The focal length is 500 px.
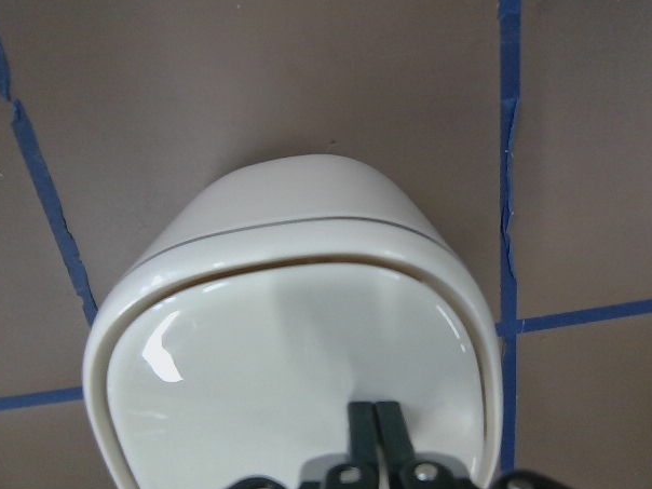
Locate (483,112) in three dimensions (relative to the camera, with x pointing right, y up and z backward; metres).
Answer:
(0.080, 0.067, -0.253)

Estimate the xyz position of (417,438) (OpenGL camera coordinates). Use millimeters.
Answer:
(29, -62, -158)

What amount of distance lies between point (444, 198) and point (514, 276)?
0.222ft

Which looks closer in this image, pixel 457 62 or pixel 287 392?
pixel 287 392

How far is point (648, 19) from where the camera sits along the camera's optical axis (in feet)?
0.78

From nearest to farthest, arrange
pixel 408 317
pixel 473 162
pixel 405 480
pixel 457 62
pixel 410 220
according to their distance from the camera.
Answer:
pixel 405 480 → pixel 408 317 → pixel 410 220 → pixel 457 62 → pixel 473 162

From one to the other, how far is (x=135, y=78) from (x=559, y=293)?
0.862 feet

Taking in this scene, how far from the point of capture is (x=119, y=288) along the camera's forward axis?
0.491 ft

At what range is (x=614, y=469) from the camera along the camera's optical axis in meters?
0.36

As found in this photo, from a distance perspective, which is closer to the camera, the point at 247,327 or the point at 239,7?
the point at 247,327

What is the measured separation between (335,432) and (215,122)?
0.536 ft

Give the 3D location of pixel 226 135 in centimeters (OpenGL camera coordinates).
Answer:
(-5.0, 5.5, -25.4)

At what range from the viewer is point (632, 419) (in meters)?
0.34

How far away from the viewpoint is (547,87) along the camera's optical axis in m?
0.25

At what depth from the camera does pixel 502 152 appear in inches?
10.31

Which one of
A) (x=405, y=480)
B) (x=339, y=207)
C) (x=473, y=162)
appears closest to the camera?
(x=405, y=480)

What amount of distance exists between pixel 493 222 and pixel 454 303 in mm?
146

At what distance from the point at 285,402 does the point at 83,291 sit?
7.29 inches

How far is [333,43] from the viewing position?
0.780 feet

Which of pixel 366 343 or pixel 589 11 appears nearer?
pixel 366 343

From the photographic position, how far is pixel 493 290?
0.29 m

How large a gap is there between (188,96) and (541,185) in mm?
190

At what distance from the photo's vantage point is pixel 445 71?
0.803ft
